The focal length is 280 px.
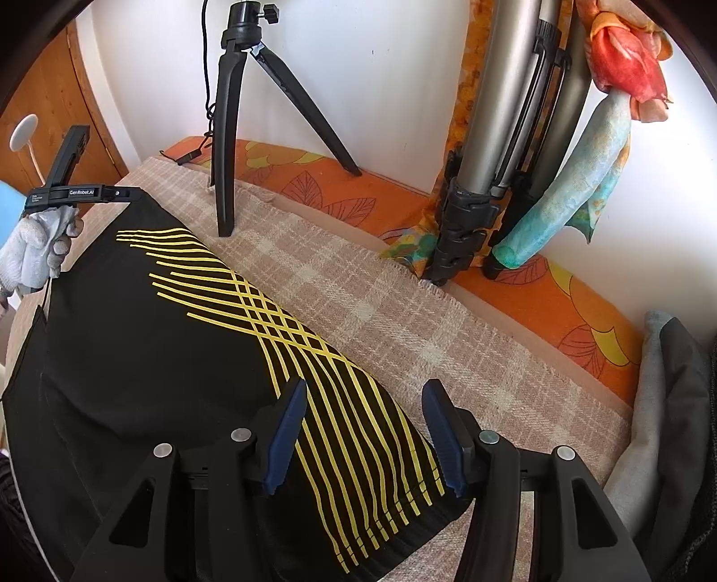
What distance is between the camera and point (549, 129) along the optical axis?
0.084m

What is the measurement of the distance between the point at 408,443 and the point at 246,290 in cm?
12.9

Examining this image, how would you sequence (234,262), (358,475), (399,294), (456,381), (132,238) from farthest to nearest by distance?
(132,238) > (234,262) > (399,294) > (456,381) > (358,475)

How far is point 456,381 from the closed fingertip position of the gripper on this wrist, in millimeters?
52

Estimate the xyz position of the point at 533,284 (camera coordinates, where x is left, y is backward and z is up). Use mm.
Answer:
(-127, -175, 19)

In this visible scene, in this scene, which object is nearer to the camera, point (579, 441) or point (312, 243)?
point (579, 441)

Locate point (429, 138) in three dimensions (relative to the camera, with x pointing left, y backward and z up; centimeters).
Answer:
(-5.3, -18.3, 13.6)

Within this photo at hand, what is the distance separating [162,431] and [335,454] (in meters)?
0.106

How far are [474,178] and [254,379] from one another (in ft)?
0.494

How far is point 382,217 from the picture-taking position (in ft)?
0.700

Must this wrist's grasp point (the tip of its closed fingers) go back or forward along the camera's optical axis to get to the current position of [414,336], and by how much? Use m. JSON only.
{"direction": "forward", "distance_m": 0.026}

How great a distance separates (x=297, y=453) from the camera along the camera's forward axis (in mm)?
116

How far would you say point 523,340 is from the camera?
0.496ft

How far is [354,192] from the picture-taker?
9.22 inches

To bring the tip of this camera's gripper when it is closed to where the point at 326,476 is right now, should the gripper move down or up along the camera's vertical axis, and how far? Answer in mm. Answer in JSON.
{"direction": "down", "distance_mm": 41}

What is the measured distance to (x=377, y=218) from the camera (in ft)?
0.696

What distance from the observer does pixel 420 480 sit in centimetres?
10.5

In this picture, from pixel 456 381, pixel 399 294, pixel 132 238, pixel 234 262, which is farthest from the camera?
pixel 132 238

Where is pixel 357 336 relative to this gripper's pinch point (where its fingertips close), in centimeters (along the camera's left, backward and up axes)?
(0.3, -2.8, 2.1)

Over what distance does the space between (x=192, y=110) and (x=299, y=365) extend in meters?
0.563

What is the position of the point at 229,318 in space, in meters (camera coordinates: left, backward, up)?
(0.082, -0.158, -0.005)

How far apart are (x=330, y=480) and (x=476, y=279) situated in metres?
0.153

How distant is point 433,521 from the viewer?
92 millimetres

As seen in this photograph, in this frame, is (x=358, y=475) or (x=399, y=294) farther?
(x=399, y=294)

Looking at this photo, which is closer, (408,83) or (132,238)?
(408,83)

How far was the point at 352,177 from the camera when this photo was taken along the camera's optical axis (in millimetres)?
249
